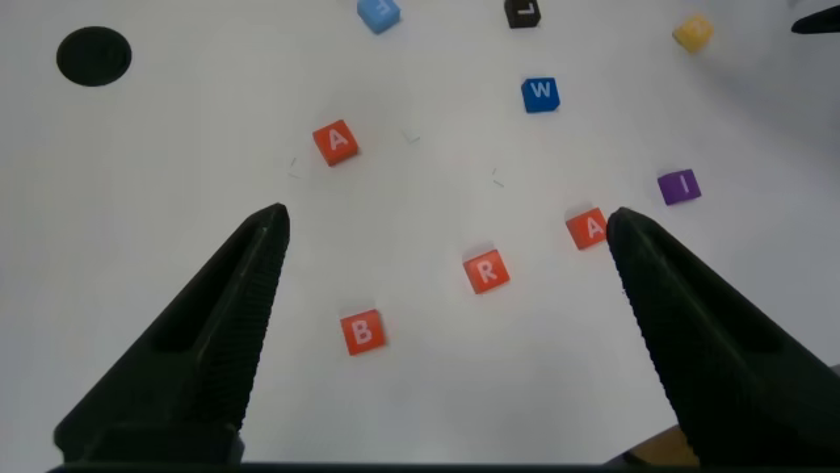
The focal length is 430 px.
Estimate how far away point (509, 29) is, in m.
0.436
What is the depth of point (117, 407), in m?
0.065
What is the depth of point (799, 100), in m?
0.477
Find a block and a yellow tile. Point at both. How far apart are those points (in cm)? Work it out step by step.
Block: at (334, 137), depth ≈ 36.6 cm
Yellow tile: at (692, 34), depth ≈ 45.4 cm
Offset across the image ≈ 39.4 cm
Depth offset = 45.4 - 36.6 = 8.8 cm
Total distance = √(offset across the image² + depth offset²) = √(39.4² + 8.8²) = 40.4 cm
